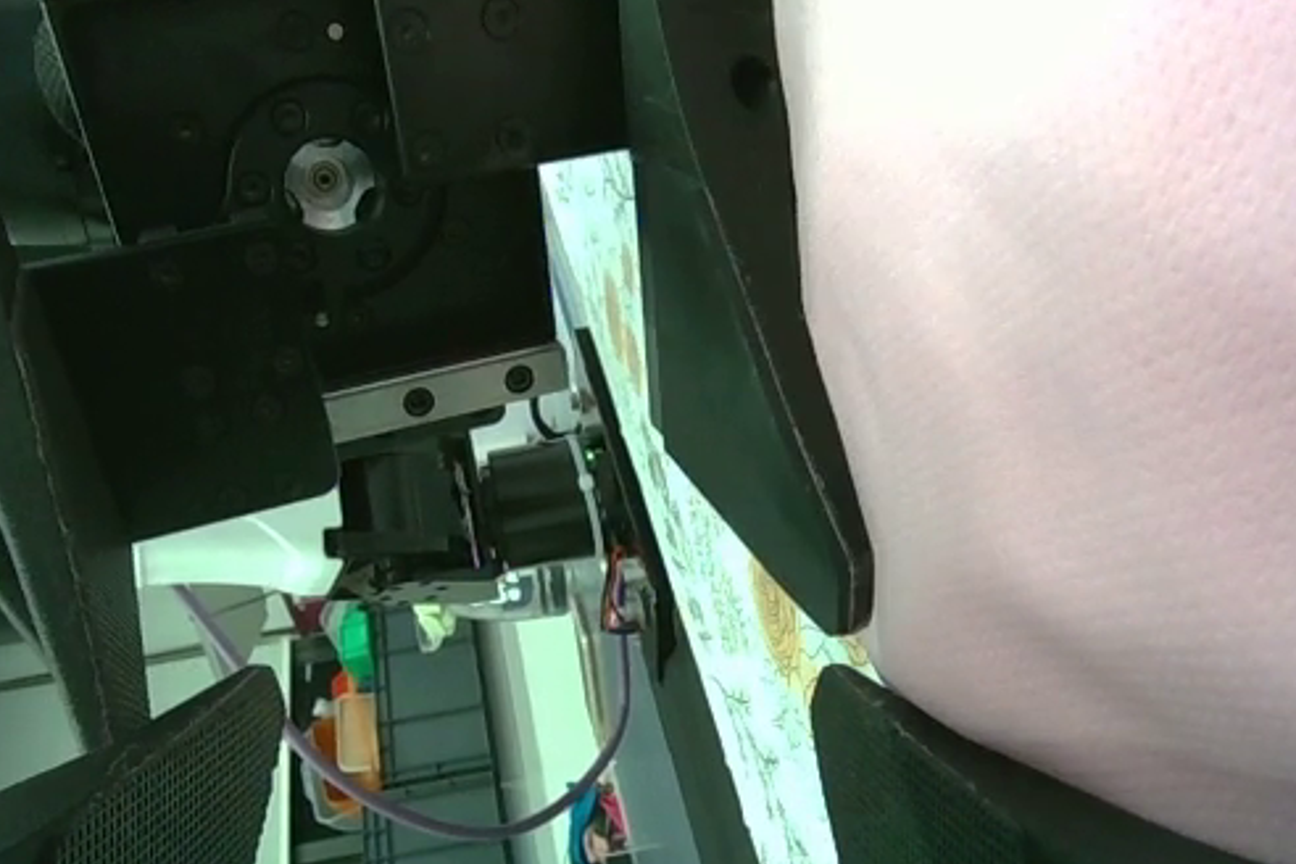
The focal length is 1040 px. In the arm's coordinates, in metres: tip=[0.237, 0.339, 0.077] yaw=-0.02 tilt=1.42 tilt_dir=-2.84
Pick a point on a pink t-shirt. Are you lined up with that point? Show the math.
Pink t-shirt: at (1107, 304)
Spot straight below the gripper: (823, 642)
Error right in the picture ≈ 0.000 m
Error up in the picture ≈ 0.082 m
Picture right, in the arm's axes = (cos(yaw), sin(yaw)) = (cos(-0.02), sin(-0.02)) = (1.000, -0.020)
Picture up, in the arm's axes = (-sin(yaw), cos(yaw)) = (0.020, 1.000)
Move = error right × picture right + error up × picture up = 0.000 × (1.000, -0.020) + 0.082 × (0.020, 1.000) = (0.002, 0.082) m
Goal = tip + move = (0.237, 0.339) + (0.002, 0.082) = (0.239, 0.421) m
Length of the move = √(0.002² + 0.082²) = 0.082 m
Lined up (within 0.02 m)? 0.082 ≥ 0.02, so no
